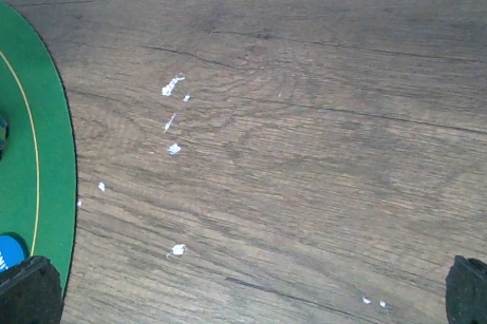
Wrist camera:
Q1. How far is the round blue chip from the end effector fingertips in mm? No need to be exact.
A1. 290 millimeters

